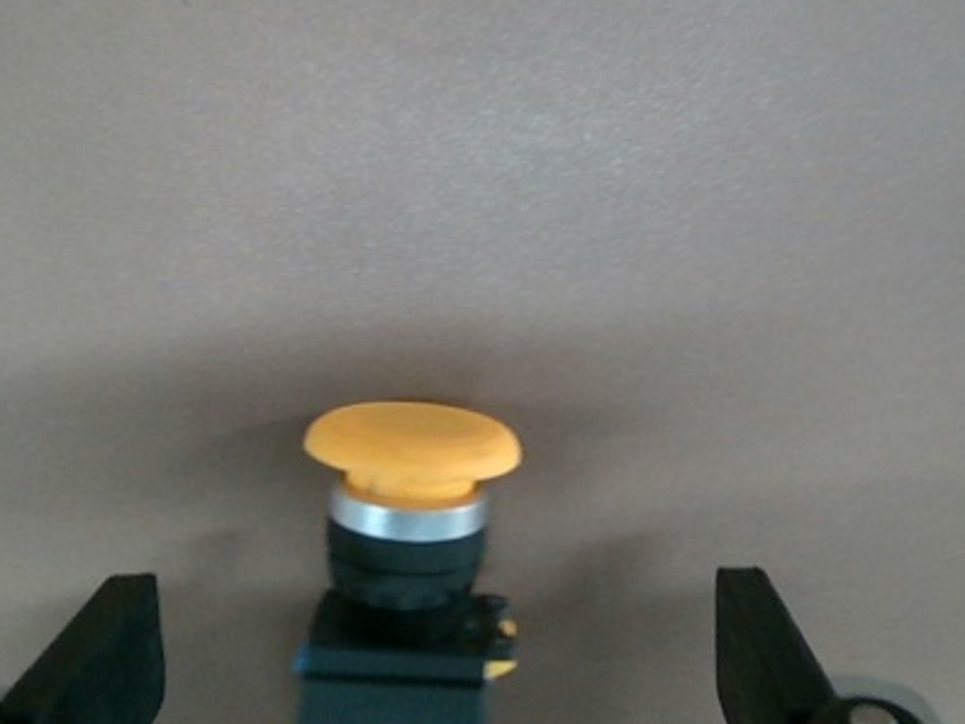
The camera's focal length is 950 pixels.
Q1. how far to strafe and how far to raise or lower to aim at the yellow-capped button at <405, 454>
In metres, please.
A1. left 0.006m, then up 0.023m

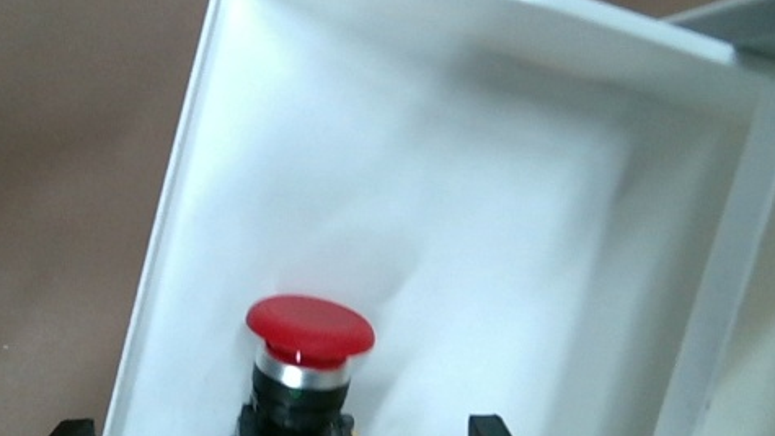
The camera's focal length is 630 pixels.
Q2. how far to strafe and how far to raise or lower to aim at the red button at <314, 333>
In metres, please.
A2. right 0.008m, then up 0.020m

